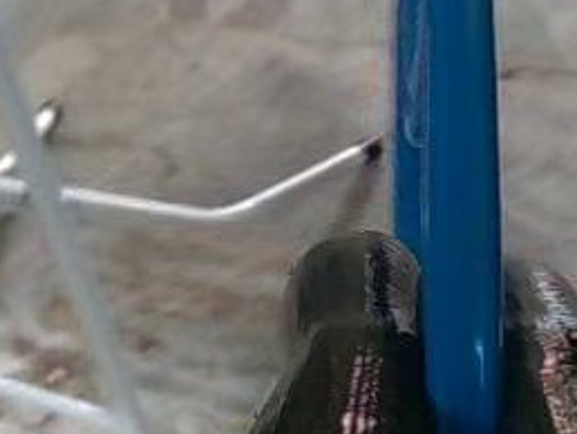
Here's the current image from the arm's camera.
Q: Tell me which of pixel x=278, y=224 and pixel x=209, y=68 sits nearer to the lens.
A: pixel x=278, y=224
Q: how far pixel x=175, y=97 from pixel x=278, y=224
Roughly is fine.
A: 275 mm
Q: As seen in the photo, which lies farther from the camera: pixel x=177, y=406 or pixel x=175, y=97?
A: pixel x=175, y=97
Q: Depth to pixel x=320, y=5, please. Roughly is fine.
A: 1214 mm
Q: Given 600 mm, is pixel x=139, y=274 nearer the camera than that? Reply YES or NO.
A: NO
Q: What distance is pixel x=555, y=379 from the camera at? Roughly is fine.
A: 66 mm
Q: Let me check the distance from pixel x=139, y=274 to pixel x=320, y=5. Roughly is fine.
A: 427 mm
